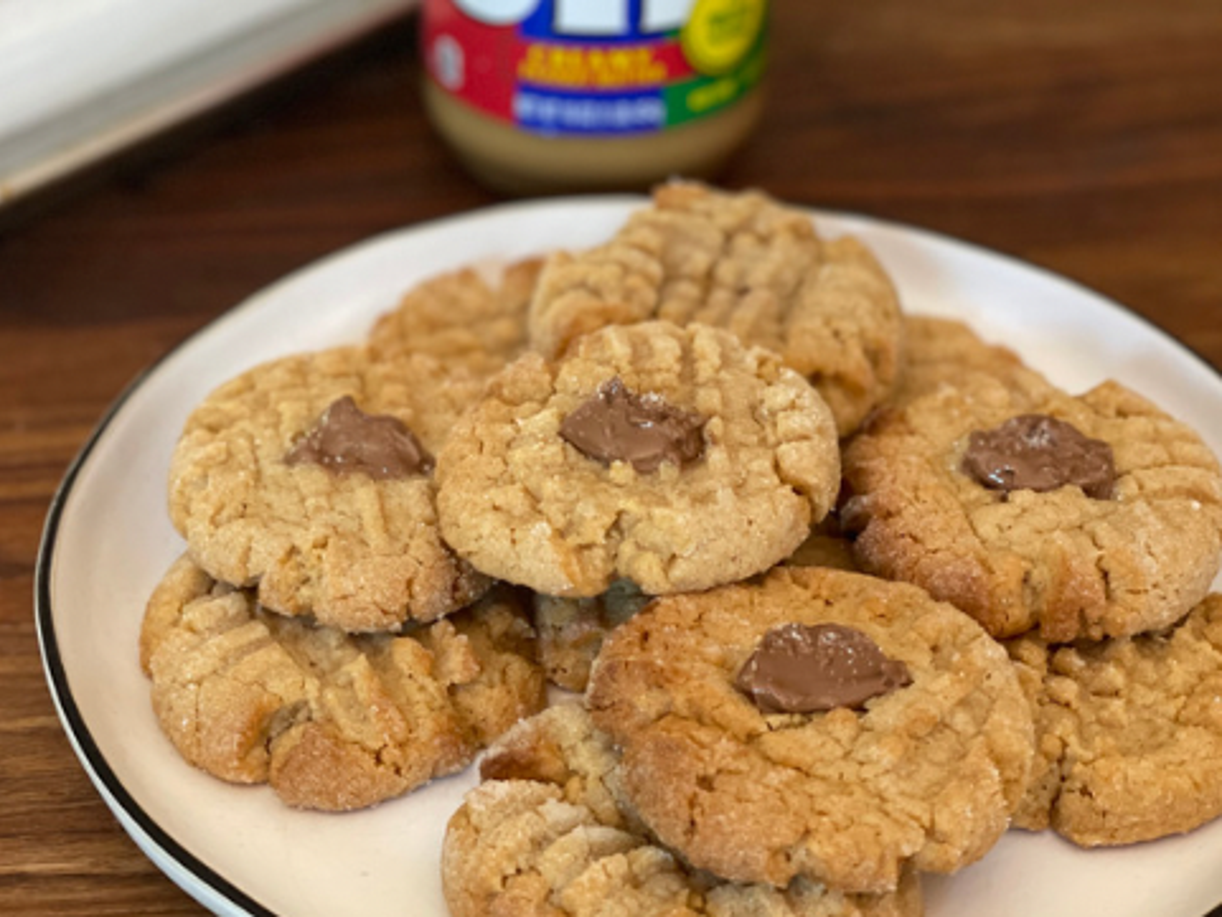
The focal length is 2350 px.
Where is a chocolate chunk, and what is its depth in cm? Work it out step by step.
Location: (816, 669)
Endpoints: (738, 674), (905, 666)
Apparent size = √((905 - 738)² + (674 - 666)²) = 167 px
Physical size ≈ 2.6 cm
Distance from the camera = focal length × physical size / apparent size = 2350 × 2.6 / 167 = 36.6 cm
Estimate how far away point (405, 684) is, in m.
0.391
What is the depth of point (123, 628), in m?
0.423
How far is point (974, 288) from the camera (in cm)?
49.3
